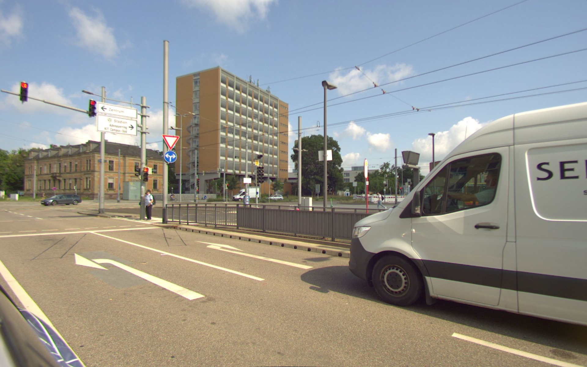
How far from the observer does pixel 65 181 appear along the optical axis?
3061 inches

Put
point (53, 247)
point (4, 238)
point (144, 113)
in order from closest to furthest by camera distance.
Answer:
1. point (53, 247)
2. point (4, 238)
3. point (144, 113)

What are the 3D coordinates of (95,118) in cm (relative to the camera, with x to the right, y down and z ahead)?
(-934, -299, 1470)

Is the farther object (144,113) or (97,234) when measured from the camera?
(144,113)

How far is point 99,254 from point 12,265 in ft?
5.21

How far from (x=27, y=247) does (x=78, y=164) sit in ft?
265

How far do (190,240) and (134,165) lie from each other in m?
75.5

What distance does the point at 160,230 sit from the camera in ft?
42.9

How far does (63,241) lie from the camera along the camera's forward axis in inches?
375

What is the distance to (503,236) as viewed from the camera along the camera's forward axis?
11.7 feet

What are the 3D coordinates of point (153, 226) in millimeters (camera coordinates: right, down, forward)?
(-6561, 2061, 14834)

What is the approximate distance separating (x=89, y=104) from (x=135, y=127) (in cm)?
215

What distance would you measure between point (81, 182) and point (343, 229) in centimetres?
8335

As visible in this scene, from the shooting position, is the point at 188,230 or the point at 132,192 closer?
the point at 188,230

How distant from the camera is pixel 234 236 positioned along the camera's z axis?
34.7 ft

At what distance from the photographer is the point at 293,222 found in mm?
9656

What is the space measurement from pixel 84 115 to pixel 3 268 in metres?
10.2

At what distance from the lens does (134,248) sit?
27.8 feet

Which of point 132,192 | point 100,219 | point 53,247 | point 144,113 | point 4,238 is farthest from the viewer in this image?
point 132,192

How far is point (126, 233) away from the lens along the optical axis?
11858 millimetres

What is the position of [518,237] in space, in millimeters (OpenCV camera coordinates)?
(2555, 597, 3402)

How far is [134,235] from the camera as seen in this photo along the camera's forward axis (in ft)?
36.7

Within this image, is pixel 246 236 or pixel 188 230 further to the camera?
pixel 188 230
